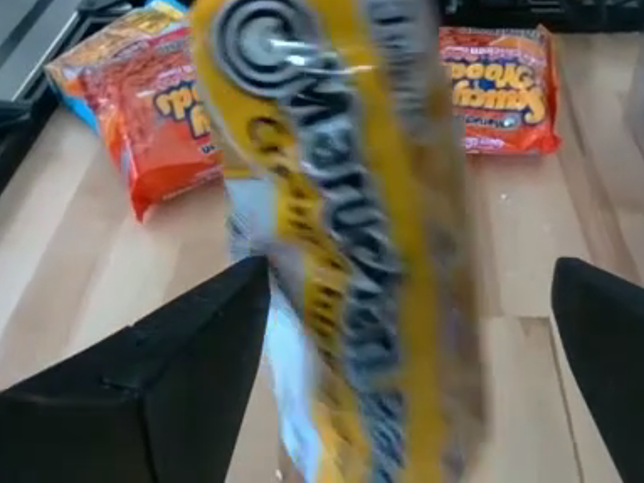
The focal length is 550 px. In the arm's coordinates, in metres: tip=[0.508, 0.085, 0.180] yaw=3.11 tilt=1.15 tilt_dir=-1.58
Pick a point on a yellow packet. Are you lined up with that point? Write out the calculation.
Yellow packet: at (332, 197)
Spot straight below the gripper: (413, 280)
Offset right in the image ~ -0.013 m
Offset up in the image ~ -0.004 m
Image right, in the arm's axes = (cos(yaw), sin(yaw)) = (cos(3.11), sin(3.11)) = (-1.000, 0.032)
Image up, in the arm's axes = (-sin(yaw), cos(yaw)) = (-0.032, -1.000)
Move = offset right * image right + offset up * image up = -0.013 * (-1.000, 0.032) + (-0.004) * (-0.032, -1.000) = (0.013, 0.004) m
Target = tip + move = (0.508, 0.085) + (0.013, 0.004) = (0.521, 0.089) m
Length of the move = sqrt(0.013**2 + 0.004**2) = 0.014 m
Lined up (within 0.02 m)? 0.014 < 0.02, so yes
